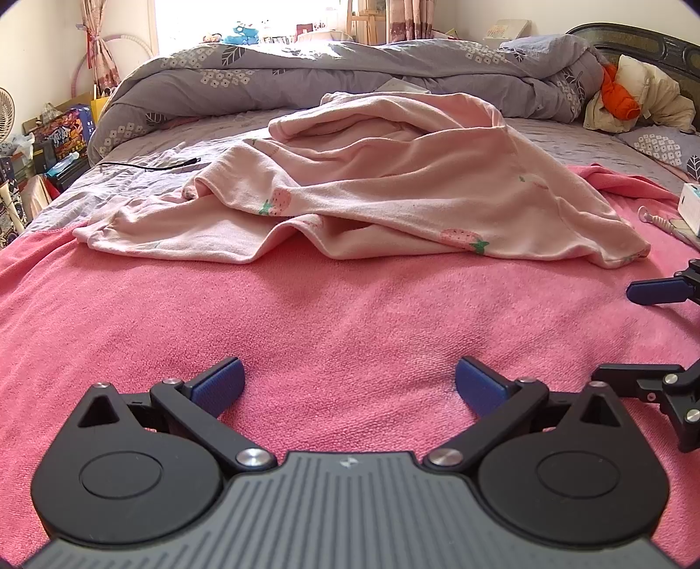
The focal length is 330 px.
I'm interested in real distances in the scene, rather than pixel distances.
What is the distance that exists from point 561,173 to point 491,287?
169 mm

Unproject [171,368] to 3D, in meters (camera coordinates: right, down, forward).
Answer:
(-0.088, 0.040, 0.138)

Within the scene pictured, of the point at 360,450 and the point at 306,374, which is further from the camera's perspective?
the point at 306,374

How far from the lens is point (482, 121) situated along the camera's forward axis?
288 mm

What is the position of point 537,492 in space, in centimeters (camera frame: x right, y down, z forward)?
(3.4, 3.8, 4.4)

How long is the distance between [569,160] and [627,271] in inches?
17.45

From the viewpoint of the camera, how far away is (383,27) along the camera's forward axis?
169.8cm

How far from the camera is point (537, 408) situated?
0.077 m

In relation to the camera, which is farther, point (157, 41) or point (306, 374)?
point (157, 41)

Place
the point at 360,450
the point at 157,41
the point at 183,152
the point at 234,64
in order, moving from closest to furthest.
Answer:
the point at 360,450, the point at 183,152, the point at 234,64, the point at 157,41

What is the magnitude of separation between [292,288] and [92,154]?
0.892 metres

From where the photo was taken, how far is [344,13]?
166.9 centimetres

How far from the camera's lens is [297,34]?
1.743 meters

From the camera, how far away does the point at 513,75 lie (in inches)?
29.33

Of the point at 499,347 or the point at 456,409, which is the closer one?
the point at 456,409

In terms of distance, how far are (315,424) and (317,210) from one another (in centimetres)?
13.8

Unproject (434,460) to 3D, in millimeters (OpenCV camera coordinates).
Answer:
(17, 37, 60)

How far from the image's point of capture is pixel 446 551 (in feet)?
0.121

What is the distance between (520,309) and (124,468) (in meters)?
0.185

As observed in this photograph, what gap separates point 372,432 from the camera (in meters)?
0.116

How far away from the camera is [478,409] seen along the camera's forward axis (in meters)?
0.111

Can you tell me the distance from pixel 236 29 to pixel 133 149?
236.7 cm

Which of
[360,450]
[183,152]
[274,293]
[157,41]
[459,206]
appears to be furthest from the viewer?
[157,41]
